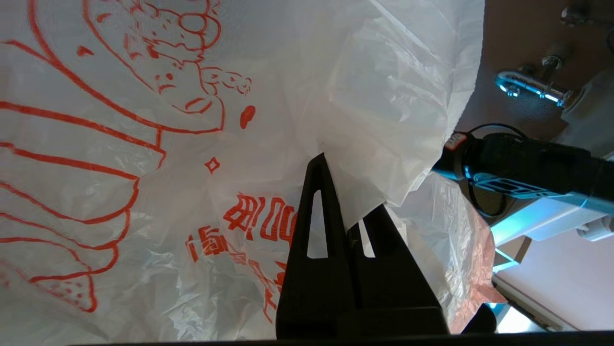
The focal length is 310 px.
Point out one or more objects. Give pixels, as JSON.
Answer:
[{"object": "new bag", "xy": [143, 143]}]

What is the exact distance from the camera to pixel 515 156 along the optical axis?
43.2 cm

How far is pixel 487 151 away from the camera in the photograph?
0.462 m

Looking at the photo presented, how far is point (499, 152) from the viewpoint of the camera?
44.9 cm

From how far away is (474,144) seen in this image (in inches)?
19.03

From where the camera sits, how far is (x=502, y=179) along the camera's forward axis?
44.2cm
